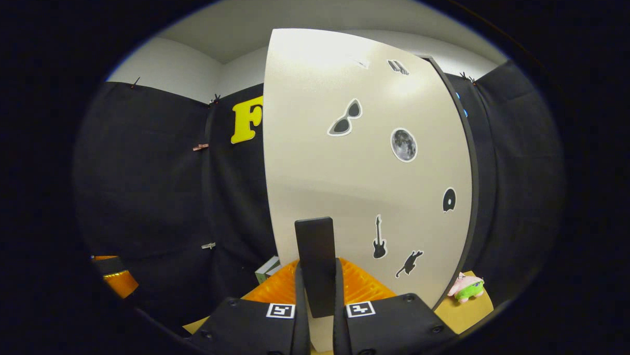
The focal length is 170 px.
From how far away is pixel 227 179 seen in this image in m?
0.598

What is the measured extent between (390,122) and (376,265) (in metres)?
0.182

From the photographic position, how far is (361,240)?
157mm

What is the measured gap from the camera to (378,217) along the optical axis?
0.517ft

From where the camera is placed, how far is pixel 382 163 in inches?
6.30

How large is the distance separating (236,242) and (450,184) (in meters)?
0.718

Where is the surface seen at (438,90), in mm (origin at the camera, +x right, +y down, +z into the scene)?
(178, -147, 159)

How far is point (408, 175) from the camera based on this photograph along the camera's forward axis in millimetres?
159

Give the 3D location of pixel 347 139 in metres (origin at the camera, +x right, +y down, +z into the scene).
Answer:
(0.033, -0.044, 0.162)

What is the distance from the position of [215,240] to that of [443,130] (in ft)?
2.691

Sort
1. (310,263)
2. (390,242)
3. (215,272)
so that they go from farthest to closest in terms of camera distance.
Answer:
1. (215,272)
2. (390,242)
3. (310,263)

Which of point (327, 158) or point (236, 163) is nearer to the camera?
point (327, 158)

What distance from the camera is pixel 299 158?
160 millimetres

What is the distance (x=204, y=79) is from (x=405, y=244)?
1.248 m

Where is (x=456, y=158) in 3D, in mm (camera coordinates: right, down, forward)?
(182, -31, 156)

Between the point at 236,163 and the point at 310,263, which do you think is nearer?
the point at 310,263

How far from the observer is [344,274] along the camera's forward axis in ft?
0.371

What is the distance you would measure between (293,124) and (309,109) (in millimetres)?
25

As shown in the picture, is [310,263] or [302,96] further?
[302,96]

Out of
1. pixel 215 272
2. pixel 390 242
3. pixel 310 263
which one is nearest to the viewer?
pixel 310 263

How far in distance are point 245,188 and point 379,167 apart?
22.10 inches

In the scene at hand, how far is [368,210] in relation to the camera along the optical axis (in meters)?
0.158

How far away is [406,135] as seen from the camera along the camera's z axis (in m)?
0.160
